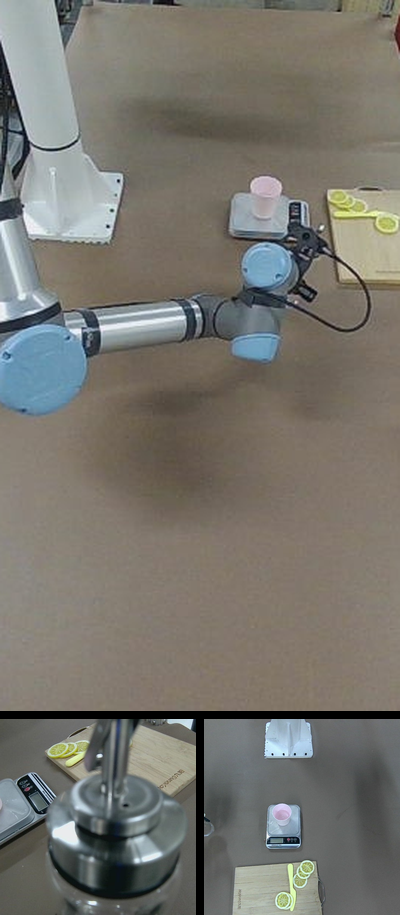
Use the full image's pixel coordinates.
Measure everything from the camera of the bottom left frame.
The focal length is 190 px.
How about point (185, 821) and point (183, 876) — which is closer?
point (183, 876)

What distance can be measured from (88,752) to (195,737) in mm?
408

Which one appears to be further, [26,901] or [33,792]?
[33,792]

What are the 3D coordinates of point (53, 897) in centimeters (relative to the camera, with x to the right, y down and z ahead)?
(-6.6, 11.9, 27.6)

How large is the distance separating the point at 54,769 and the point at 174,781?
0.910ft

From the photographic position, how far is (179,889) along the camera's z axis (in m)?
0.26

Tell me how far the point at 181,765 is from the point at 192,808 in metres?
0.10

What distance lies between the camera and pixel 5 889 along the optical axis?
11.54 inches

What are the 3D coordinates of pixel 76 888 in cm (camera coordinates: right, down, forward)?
(-2.0, 6.9, 18.1)

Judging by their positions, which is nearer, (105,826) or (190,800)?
(105,826)

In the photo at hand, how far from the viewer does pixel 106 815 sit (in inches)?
6.32

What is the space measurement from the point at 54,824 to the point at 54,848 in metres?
0.02

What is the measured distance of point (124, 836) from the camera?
0.546 ft

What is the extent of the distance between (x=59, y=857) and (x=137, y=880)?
74 mm

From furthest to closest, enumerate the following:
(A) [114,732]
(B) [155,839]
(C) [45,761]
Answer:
(C) [45,761] > (B) [155,839] > (A) [114,732]

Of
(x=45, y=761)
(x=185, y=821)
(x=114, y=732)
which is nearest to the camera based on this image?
(x=114, y=732)

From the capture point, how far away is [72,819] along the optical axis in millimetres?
175

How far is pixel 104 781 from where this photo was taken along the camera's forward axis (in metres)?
0.16

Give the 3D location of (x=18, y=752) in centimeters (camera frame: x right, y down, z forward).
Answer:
(-23.2, -18.8, 54.1)

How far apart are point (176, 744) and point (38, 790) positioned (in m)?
0.32

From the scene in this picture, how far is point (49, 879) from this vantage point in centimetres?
29.4

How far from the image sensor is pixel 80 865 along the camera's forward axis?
16.3 cm

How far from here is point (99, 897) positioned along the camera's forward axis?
7.07 inches
